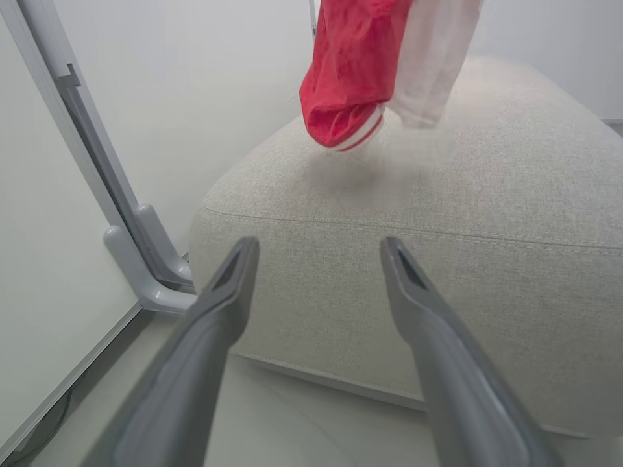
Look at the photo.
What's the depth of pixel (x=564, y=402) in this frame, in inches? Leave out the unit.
11.1
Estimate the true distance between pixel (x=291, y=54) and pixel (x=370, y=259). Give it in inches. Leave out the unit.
43.5
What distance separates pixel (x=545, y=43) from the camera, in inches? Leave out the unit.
40.1
